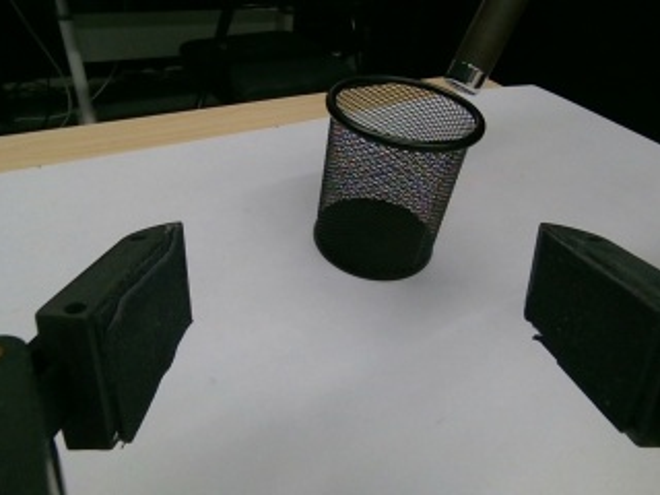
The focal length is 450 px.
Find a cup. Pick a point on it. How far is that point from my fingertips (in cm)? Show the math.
Where the fingertips would meet: at (370, 273), depth: about 11.2 cm
Cup: at (407, 126), depth: about 29.3 cm
Ahead = object depth - fingertip depth = 29.3 - 11.2 = 18.1 cm
Right of the fingertips: about 4.2 cm
Down from the fingertips: about -8.5 cm
Total distance = sqrt(ahead^2 + right^2 + down^2) = sqrt(18.1^2 + 4.2^2 + (-8.5)^2) = 20.4 cm
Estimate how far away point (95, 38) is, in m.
1.43
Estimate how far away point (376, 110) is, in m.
0.29
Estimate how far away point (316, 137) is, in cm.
42.2
